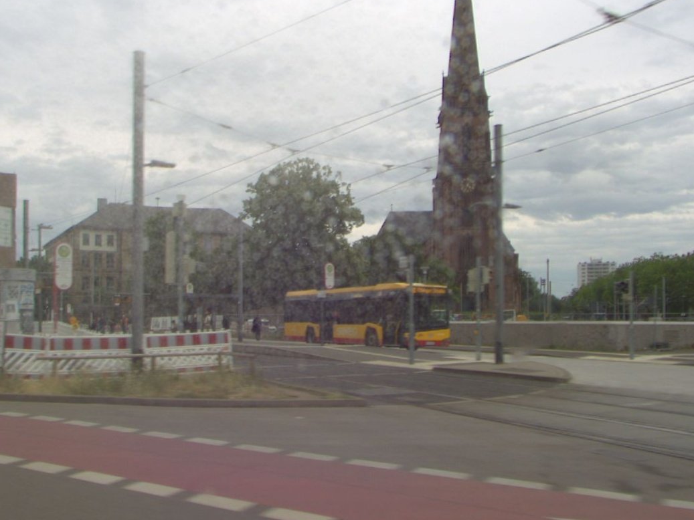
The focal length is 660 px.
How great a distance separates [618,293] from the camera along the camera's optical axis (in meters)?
28.6

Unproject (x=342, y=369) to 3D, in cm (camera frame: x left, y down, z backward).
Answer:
(17, 326, -2025)

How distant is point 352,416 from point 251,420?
1613 mm

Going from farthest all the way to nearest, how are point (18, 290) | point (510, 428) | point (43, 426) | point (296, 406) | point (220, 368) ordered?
point (18, 290) → point (220, 368) → point (296, 406) → point (510, 428) → point (43, 426)

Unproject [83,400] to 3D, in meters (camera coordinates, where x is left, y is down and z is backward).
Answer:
(4.28, 2.19, -10.22)

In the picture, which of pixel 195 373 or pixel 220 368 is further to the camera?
pixel 220 368

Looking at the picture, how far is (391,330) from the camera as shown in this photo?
30.2m

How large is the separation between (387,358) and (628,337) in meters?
13.9

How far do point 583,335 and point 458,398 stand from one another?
22.3 m

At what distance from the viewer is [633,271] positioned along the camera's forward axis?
28.3 m

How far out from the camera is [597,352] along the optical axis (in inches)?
1258

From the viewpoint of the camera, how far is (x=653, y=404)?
40.9 feet

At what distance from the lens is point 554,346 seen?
34563 millimetres

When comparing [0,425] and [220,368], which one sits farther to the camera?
[220,368]

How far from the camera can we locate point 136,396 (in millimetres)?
10625

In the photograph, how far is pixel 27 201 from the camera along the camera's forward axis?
31.8 metres

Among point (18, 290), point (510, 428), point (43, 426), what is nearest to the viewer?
point (43, 426)

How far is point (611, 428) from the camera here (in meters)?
9.51

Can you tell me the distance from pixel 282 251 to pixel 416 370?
60817 mm

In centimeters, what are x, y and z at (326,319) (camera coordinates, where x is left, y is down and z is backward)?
(116, 314, -3558)

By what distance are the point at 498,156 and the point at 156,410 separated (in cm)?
1469

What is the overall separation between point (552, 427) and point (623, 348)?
24.5 m

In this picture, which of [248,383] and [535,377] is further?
[535,377]
